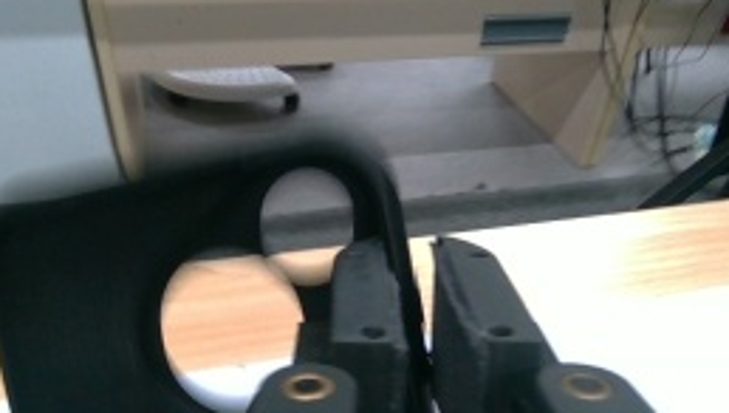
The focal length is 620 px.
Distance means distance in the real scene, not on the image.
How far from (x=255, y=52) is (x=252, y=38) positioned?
3.2 cm

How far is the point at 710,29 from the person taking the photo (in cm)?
153.0

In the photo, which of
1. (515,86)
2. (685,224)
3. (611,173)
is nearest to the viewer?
(685,224)

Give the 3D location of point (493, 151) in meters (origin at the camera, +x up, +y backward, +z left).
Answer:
(0.151, -1.730, -0.356)

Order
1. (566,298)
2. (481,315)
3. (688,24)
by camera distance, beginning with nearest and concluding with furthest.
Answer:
(481,315) → (566,298) → (688,24)

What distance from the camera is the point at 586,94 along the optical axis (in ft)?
5.403

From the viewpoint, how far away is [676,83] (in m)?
1.603

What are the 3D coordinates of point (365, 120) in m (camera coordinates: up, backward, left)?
(0.250, -1.828, -0.003)

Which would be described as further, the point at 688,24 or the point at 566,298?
the point at 688,24

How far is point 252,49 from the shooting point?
4.244 feet

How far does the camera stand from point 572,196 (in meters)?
1.570

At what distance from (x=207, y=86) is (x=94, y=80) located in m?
0.533

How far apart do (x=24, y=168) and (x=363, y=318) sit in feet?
4.500

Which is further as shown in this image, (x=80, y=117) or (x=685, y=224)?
(x=80, y=117)

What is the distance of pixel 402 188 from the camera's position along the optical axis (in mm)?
1552

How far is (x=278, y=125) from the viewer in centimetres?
174.7

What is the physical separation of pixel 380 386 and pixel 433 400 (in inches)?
0.84

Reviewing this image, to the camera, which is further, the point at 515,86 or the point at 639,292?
the point at 515,86

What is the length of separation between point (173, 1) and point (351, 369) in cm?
123.7

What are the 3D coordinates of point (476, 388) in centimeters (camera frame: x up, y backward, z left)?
(-2.4, -7.9, -1.5)

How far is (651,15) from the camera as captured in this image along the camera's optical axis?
4.815 feet

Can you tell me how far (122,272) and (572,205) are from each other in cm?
153.6

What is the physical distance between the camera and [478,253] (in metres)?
0.111
